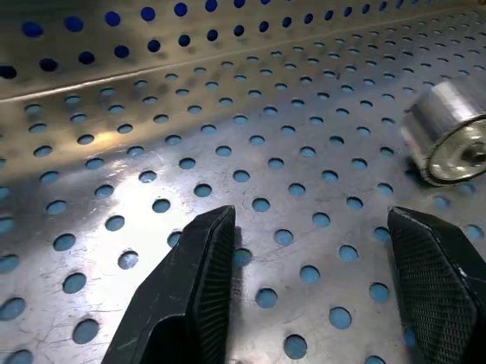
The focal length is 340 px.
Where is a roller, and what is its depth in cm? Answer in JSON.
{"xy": [458, 139], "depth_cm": 12.5}
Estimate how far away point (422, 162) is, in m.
0.130
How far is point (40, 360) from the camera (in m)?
0.087
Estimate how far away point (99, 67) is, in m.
0.164
